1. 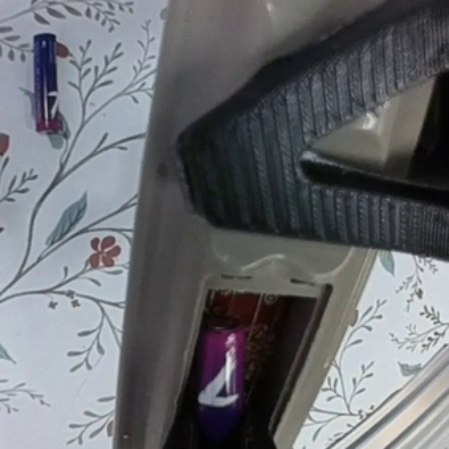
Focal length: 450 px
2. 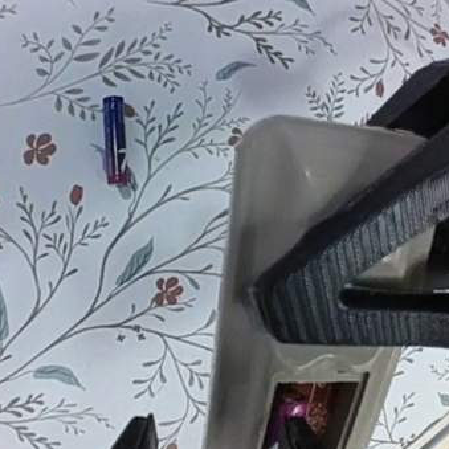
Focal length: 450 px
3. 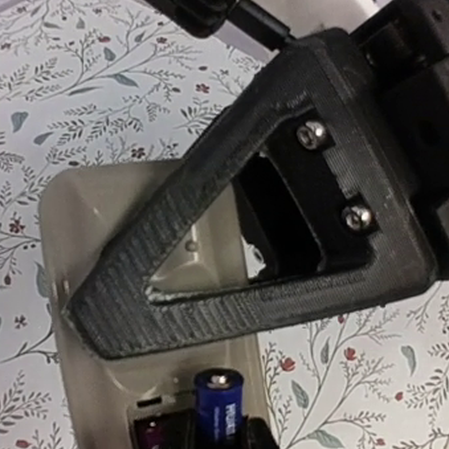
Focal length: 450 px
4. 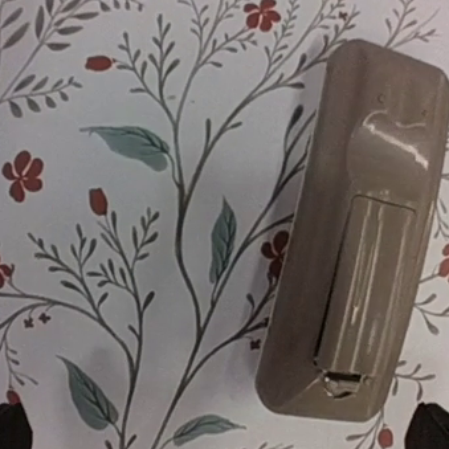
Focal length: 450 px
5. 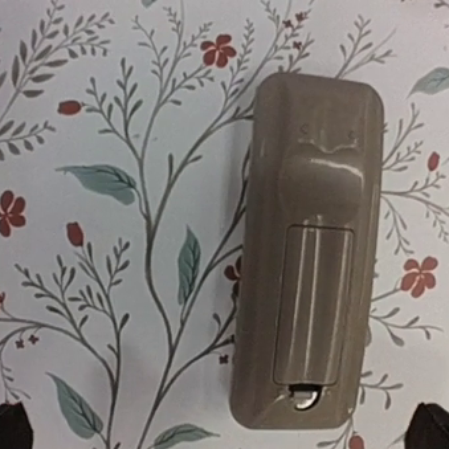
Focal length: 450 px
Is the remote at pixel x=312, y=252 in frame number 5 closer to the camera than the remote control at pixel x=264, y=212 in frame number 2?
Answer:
nope
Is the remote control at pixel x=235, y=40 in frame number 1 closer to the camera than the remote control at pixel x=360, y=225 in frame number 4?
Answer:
yep
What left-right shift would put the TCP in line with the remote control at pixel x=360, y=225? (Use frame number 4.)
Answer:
right: 0.044m
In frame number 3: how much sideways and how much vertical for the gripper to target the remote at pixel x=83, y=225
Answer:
left: 0.030m, then up: 0.042m
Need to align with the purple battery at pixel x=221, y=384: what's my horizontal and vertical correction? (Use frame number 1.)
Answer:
right: 0.001m, then up: 0.019m
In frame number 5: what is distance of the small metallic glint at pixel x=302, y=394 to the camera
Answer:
0.148m
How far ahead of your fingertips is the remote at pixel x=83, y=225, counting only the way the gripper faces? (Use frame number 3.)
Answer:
0.023m
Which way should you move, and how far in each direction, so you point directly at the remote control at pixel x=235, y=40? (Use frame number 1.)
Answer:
right: 0.002m, then up: 0.082m
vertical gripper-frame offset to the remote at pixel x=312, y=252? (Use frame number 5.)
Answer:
up: 0.010m
